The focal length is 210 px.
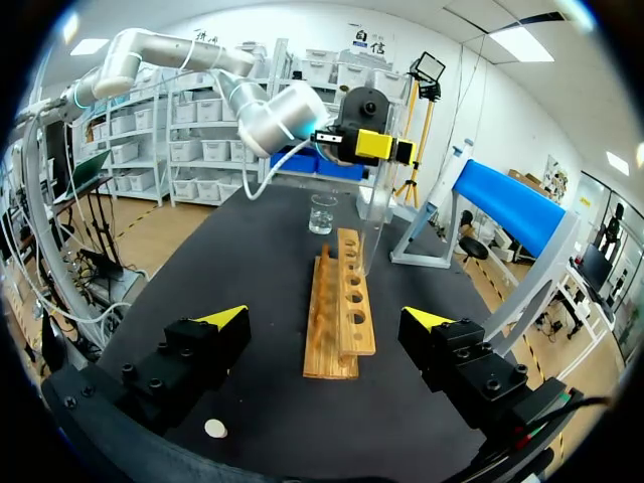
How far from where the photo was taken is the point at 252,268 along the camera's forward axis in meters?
0.381

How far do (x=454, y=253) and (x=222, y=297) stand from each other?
2.426 m

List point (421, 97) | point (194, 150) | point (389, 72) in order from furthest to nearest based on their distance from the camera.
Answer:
point (194, 150) > point (421, 97) > point (389, 72)

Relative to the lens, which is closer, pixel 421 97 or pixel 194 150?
pixel 421 97

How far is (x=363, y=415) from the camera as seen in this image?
0.591 feet

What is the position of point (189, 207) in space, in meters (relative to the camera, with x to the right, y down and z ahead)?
(-1.565, -0.325, 2.060)

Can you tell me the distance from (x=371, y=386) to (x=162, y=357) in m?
0.251

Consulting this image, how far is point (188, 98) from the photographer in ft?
5.861

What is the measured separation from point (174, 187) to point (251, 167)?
1.040 metres

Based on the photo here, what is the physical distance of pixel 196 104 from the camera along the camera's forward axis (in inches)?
60.60

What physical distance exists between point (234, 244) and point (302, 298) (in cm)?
20.7

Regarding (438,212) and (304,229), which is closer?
(304,229)

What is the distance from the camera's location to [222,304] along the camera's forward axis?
0.296 m

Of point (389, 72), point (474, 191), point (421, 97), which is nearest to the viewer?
point (474, 191)

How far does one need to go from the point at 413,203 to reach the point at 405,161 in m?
2.444

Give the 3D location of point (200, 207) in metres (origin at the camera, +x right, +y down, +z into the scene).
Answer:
(-1.423, -0.322, 2.096)

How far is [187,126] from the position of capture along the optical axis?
1.608m

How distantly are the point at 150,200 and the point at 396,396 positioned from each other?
3143 mm

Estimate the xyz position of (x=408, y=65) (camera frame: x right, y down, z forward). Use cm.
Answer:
(92.6, -192.9, 169.4)

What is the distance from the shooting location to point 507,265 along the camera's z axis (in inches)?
81.88

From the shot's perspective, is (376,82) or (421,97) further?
(421,97)

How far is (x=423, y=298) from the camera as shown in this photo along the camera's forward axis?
0.371 meters

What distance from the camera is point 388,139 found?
0.164 metres
